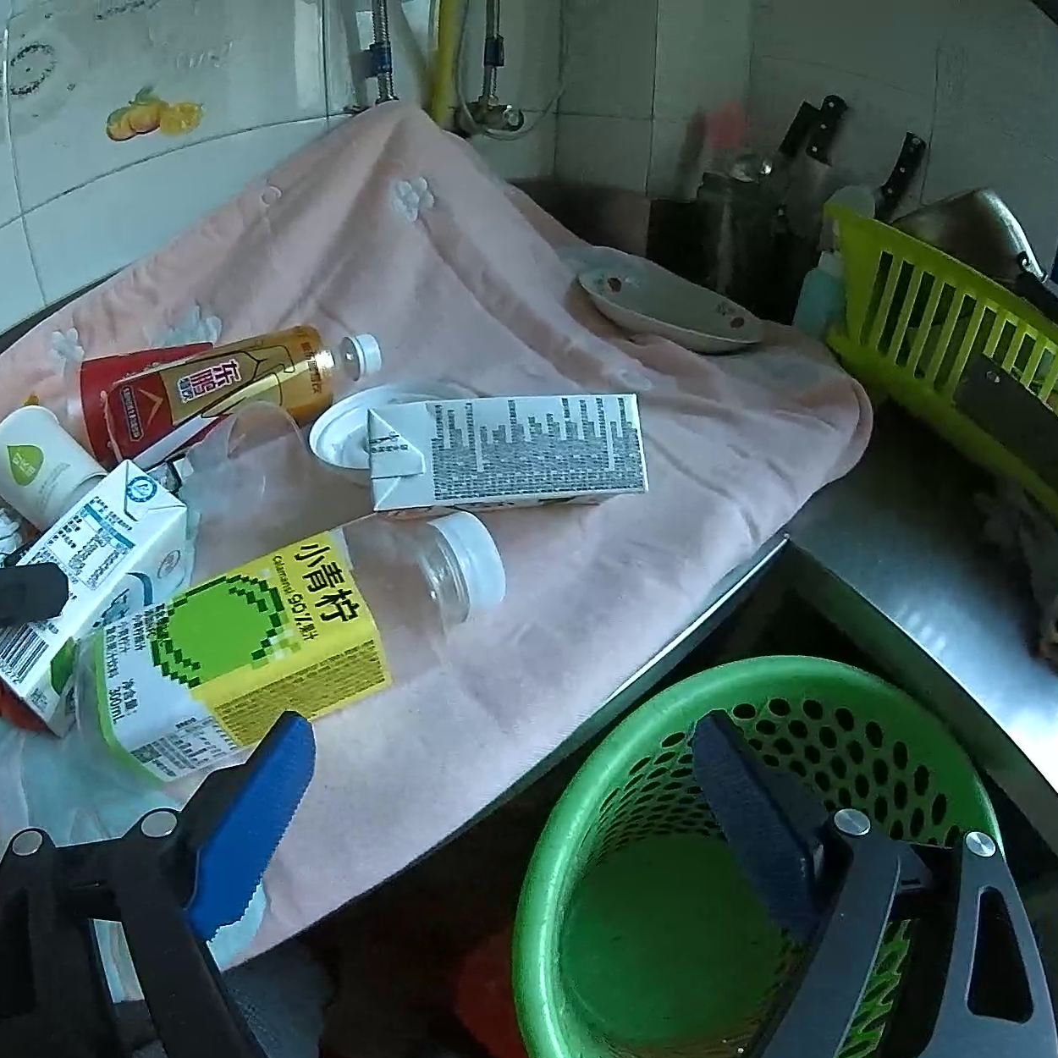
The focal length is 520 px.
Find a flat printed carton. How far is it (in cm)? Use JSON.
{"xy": [518, 454], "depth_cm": 19.1}
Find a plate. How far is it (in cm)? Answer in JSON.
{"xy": [670, 305], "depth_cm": 46.0}
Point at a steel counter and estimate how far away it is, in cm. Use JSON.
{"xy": [924, 593], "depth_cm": 23.2}
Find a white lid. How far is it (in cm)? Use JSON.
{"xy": [340, 432], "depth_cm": 29.3}
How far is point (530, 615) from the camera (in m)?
0.21
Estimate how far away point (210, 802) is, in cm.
7.5
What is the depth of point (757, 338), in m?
0.40
